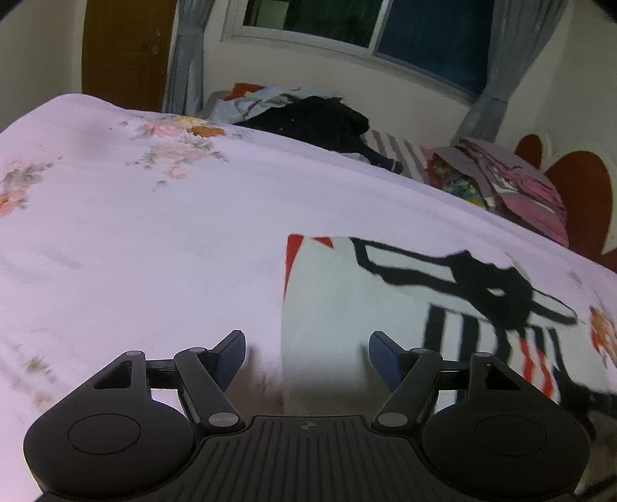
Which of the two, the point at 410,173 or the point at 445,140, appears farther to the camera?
the point at 445,140

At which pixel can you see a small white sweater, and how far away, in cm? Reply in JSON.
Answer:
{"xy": [347, 294], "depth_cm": 22.4}

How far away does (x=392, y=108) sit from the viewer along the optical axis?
152.7 centimetres

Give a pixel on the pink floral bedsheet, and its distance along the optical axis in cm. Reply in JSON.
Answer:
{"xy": [135, 251], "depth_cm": 21.9}

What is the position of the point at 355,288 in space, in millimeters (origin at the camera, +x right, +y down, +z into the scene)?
(37, 17, 230)

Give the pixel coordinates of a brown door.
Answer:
(123, 50)

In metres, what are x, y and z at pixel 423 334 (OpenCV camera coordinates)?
(0.093, 0.055, 0.217)

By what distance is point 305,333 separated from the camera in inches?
7.68

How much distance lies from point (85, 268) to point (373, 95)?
1760mm

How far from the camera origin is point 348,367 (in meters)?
0.186

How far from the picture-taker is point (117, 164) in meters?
0.288

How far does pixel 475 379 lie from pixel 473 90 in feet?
6.733

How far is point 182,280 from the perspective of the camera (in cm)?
21.4

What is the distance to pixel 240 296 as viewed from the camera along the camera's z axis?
0.220 m

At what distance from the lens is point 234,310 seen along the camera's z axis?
21.0 cm

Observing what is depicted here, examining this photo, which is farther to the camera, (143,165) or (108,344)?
(143,165)

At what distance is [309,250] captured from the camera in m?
0.231

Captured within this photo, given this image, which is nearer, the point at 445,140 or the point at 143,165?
the point at 143,165

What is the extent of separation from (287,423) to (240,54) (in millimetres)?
1885

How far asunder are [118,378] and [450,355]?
22.5 cm
